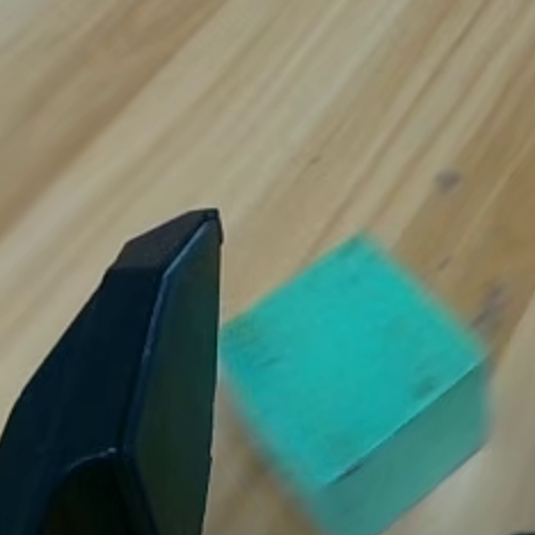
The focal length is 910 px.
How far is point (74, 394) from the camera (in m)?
0.085
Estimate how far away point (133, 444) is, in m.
0.079
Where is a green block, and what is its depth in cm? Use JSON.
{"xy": [355, 378], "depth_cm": 17.9}
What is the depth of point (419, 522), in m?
0.197
